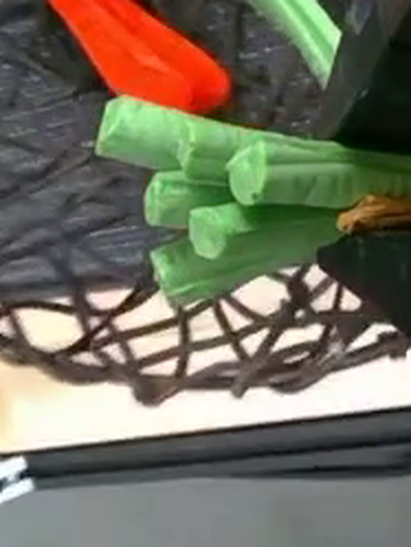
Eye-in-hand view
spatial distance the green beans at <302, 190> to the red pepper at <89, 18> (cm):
20
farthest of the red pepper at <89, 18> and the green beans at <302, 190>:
red pepper
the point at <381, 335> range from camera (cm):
27
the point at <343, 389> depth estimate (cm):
29
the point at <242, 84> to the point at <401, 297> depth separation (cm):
20
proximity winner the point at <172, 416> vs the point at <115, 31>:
point at <115, 31>
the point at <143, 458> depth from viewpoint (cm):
34
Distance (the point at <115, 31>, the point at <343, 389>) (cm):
17
